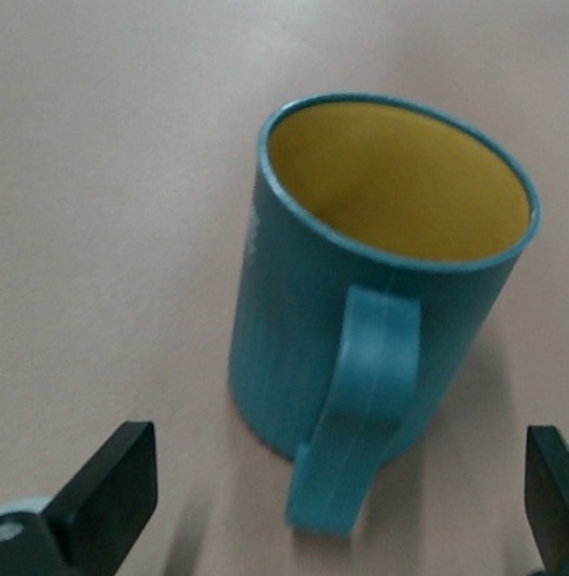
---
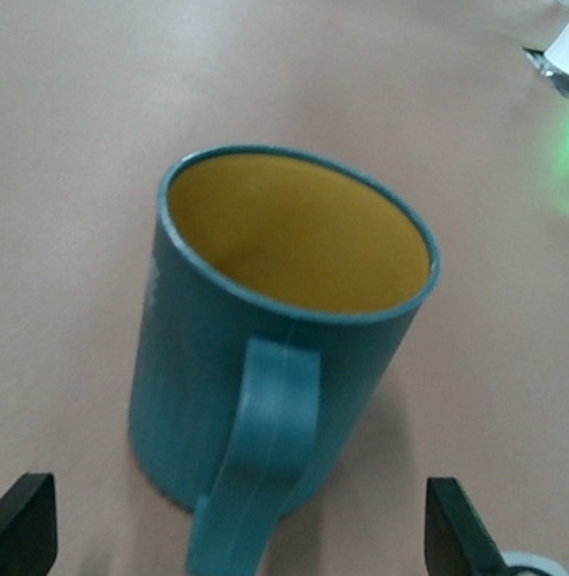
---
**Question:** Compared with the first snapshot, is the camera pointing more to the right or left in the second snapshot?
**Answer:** Right

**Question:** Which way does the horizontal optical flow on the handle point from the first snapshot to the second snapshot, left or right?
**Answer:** Left

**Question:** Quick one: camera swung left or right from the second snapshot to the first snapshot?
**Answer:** Left

